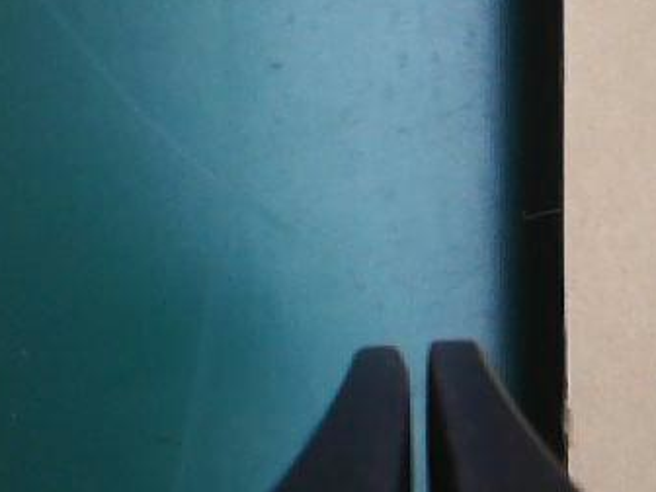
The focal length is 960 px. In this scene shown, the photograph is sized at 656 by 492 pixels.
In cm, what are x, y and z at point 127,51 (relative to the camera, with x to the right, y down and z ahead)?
(-5.1, -5.0, 25.2)

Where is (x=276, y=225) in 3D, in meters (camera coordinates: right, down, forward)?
(-0.014, -0.006, 0.258)

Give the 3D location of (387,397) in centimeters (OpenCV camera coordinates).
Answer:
(0.6, 1.6, 10.2)

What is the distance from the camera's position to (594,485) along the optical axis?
0.256 m

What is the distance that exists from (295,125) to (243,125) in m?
0.014

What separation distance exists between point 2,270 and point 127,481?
61 mm

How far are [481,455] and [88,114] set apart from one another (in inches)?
7.30

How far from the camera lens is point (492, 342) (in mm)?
266

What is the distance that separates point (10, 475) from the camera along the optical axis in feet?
0.820

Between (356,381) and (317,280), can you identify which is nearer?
(356,381)

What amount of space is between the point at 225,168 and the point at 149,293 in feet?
0.122

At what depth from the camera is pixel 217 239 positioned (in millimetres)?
255

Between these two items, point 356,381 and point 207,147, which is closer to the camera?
point 356,381

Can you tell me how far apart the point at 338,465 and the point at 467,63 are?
19.2 cm

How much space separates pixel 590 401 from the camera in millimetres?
258

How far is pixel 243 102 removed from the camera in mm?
256

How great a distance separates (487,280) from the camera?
0.870 ft

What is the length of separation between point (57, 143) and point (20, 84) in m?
0.017

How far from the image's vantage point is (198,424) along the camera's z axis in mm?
256

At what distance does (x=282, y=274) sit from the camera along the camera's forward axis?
258mm

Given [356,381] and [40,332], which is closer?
[356,381]
